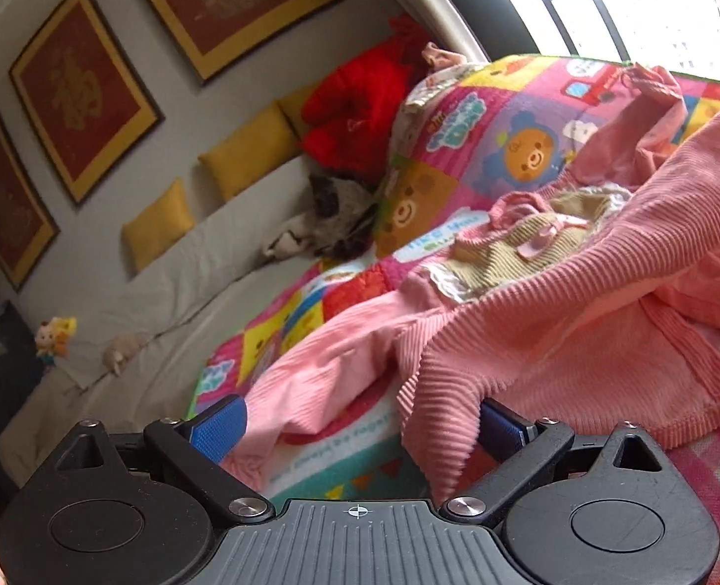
closer one? the surface at <208, 105> / the surface at <572, 106>
1: the surface at <208, 105>
2: the surface at <572, 106>

2: the surface at <572, 106>

is the camera less than 120 inches away from the surface at <210, 187>
1: Yes
2: No

1: Yes

The surface at <71, 229> is it farther from camera than the surface at <379, 392>?
1: No
2: Yes

2: Yes

Estimate the distance from the camera to the surface at <628, 278>.
1: 2.5 inches
2: 4.3 inches
3: 7.1 inches

2: 4.3 inches

What distance separates the surface at <496, 223> from the camera?
1: 8.7 inches
2: 16.5 inches

2: 16.5 inches

